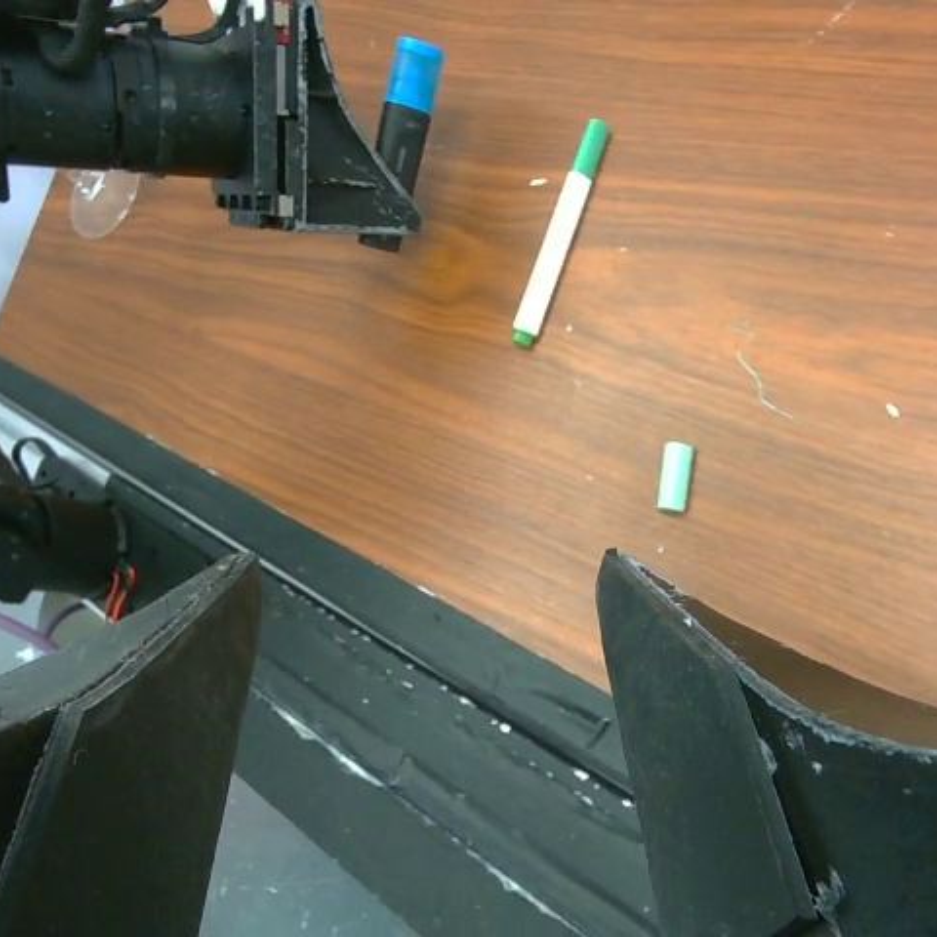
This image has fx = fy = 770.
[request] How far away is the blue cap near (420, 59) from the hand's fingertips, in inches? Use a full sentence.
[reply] The blue cap near (420, 59) is located 13 inches from the end effector's fingertips.
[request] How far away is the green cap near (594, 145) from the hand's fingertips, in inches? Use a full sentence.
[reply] The green cap near (594, 145) is located 13 inches from the end effector's fingertips.
